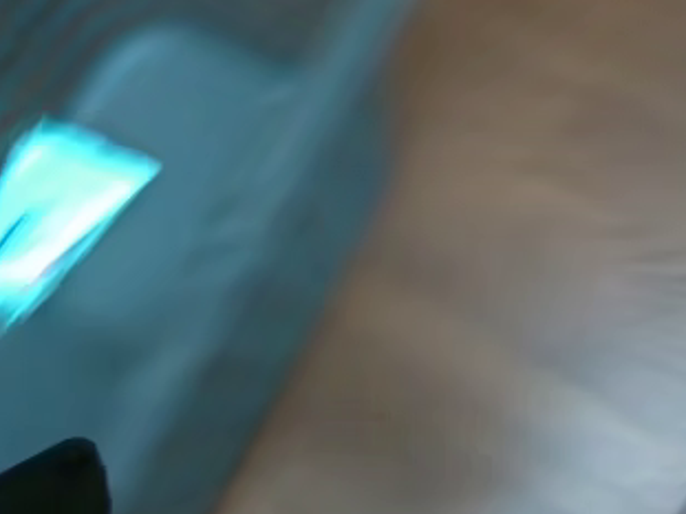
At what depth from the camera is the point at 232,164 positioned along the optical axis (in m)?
0.52

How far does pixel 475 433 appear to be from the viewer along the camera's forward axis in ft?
1.56

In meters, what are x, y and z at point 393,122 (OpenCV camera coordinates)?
(0.038, -0.100, 0.532)

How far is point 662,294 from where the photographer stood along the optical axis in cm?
46.7

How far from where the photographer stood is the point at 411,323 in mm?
498

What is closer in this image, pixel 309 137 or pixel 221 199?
pixel 309 137

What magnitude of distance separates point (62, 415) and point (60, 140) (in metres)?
0.19

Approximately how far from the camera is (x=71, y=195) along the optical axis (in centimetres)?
51.3

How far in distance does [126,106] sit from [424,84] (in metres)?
0.21

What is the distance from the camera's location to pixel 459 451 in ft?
1.55

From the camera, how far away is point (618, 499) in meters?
0.45

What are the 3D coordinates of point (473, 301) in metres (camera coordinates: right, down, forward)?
(0.091, 0.031, 0.493)

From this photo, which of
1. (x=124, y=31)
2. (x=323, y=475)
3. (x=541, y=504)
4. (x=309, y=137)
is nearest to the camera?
(x=309, y=137)

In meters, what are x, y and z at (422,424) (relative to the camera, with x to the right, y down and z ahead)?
(0.054, 0.112, 0.483)

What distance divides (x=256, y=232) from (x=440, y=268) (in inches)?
11.06

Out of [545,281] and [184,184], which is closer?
[545,281]

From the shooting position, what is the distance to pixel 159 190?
1.708 feet

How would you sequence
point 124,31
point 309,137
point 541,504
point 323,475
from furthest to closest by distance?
point 124,31 → point 323,475 → point 541,504 → point 309,137

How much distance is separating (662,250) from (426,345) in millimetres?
178

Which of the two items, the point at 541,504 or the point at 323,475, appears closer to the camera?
the point at 541,504

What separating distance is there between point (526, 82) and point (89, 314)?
34.5cm

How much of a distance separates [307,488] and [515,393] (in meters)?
0.15

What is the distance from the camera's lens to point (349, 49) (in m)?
0.24
